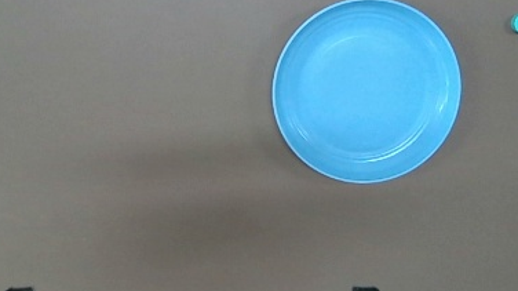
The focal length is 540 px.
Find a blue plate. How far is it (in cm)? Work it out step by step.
Position in the image: (367, 76)
Endpoints: (273, 90), (460, 90)
Size in the image = 460 - 273 = 187 px
Real size ≈ 19.6 cm
Depth = focal length · real size / size in the image = 540 · 19.6 / 187 = 56.6 cm
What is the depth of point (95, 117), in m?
0.592
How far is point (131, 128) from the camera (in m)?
0.593
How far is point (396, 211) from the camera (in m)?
0.600
